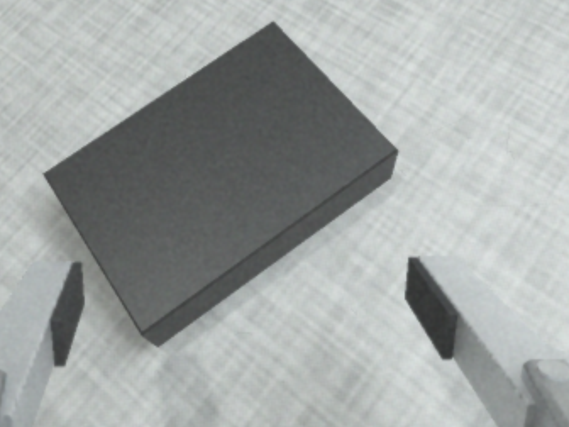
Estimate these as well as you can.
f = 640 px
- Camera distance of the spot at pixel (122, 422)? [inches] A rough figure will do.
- ~7 inches
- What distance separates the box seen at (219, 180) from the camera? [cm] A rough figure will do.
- ~19 centimeters
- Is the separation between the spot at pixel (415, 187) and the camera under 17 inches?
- yes
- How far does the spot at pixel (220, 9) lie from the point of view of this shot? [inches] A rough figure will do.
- ~9 inches
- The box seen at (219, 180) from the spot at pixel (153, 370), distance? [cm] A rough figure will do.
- ~6 centimeters
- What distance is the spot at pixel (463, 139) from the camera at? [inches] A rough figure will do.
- ~8 inches
